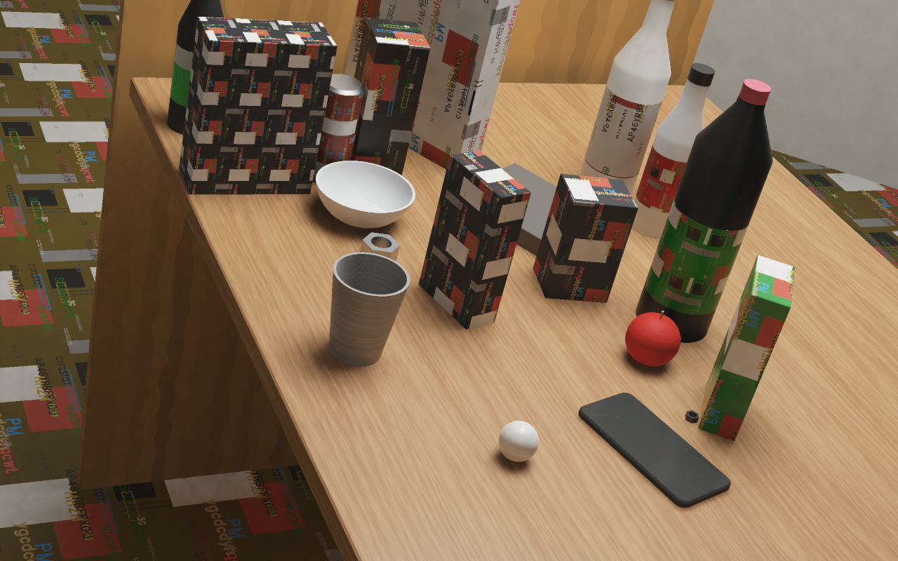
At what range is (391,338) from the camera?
1486 millimetres

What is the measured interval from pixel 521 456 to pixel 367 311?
0.693ft

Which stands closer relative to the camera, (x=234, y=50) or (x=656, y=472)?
(x=656, y=472)

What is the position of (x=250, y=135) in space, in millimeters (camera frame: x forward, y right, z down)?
(1626, -233, -171)

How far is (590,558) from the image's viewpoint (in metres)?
1.263

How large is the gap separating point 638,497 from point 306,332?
0.387 metres

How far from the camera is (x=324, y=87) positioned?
5.328 ft

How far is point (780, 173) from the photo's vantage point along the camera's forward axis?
2.052 metres

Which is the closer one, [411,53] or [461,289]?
[461,289]

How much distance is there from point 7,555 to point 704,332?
1.179 metres

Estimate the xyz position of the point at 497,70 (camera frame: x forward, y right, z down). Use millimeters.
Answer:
(1782, 63, -271)

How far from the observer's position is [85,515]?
88.71 inches

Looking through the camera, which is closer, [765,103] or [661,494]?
[661,494]

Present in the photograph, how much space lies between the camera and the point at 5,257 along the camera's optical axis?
2.802 m

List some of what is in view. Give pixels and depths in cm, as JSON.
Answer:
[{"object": "box", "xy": [389, 90], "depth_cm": 168.3}, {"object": "nut", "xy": [380, 245], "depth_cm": 162.4}]

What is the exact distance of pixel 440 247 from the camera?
1.539 metres

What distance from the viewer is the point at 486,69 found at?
1.757m

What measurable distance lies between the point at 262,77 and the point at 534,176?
413mm
